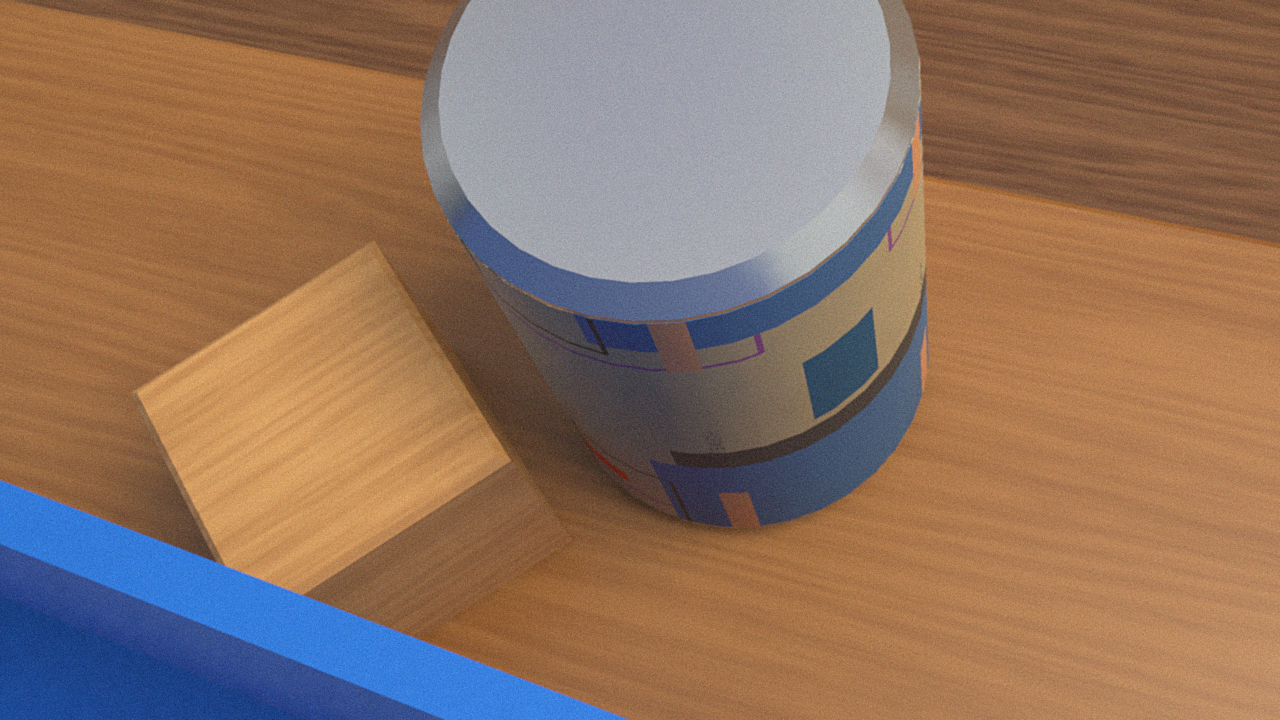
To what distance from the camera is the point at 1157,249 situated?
0.331 meters

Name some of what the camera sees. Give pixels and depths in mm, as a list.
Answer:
- block (350, 454): 286 mm

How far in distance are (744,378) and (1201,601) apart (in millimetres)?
112

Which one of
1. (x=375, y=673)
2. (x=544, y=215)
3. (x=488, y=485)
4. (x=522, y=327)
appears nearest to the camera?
(x=375, y=673)

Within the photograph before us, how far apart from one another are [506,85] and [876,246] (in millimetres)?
59

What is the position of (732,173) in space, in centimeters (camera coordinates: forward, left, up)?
(22.9, -1.3, 2.6)

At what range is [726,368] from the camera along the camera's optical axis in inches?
9.60

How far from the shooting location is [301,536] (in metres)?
0.282

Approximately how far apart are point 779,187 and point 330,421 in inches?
4.05

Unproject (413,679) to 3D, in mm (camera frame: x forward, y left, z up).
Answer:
(147, 20, -29)

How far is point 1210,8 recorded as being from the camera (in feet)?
4.438

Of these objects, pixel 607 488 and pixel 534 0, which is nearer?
pixel 534 0

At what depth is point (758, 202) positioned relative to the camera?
226mm

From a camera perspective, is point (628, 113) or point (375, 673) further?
point (628, 113)

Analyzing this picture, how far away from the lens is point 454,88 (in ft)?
0.794

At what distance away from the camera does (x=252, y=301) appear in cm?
36.2

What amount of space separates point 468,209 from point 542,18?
0.032 m

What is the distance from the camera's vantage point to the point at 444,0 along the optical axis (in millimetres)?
1489
